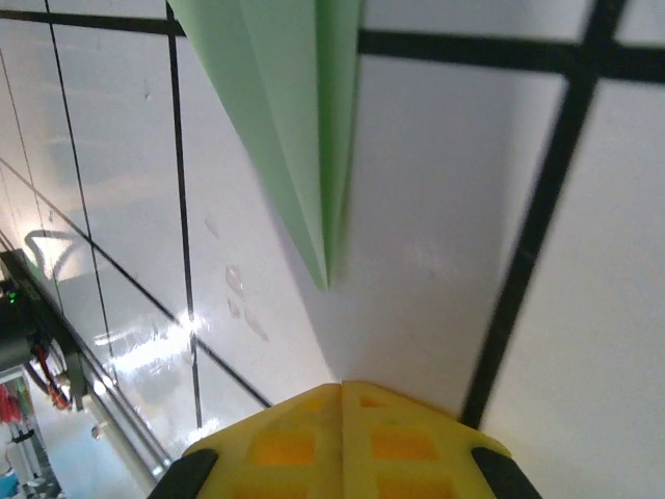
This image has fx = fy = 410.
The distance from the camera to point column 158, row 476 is 246 mm.
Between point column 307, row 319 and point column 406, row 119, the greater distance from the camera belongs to point column 307, row 319.
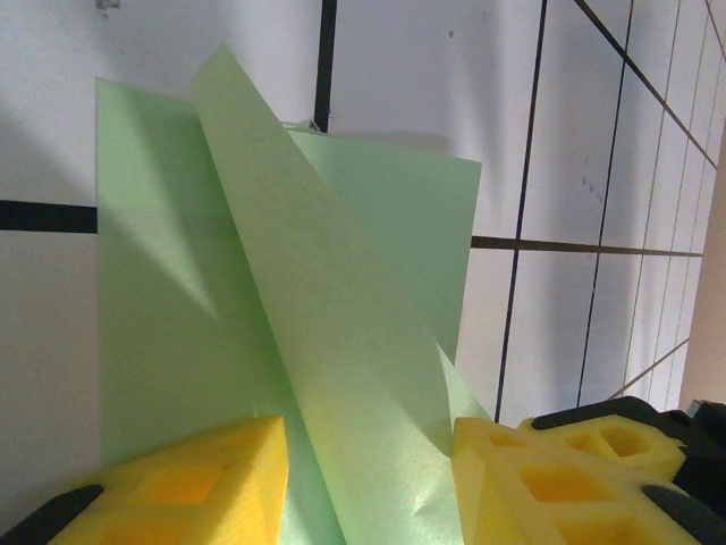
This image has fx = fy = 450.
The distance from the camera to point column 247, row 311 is 88 mm.
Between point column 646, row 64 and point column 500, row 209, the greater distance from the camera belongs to point column 646, row 64.
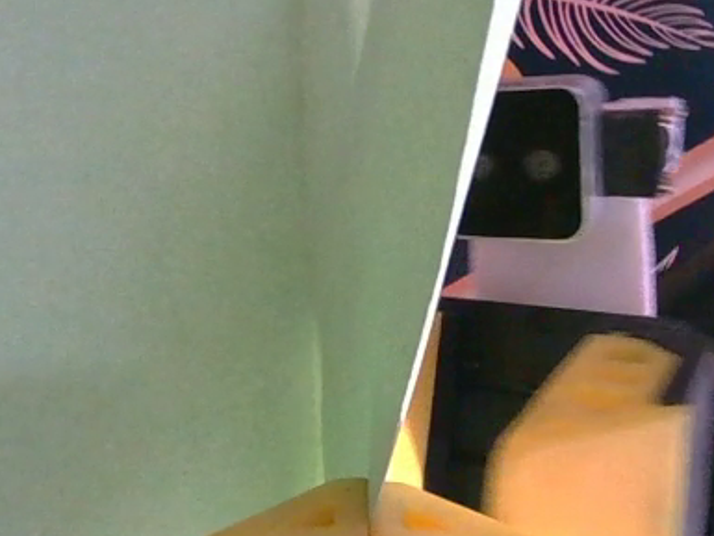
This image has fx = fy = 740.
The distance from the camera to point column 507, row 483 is 120 mm.
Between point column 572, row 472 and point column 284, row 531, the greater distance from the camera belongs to point column 572, row 472.
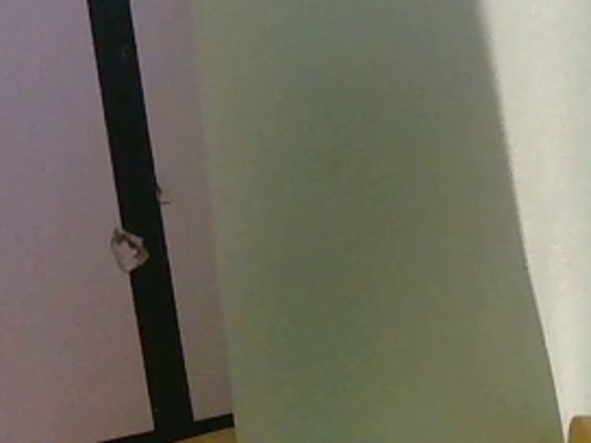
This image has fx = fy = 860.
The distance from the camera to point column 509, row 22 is 86 mm.
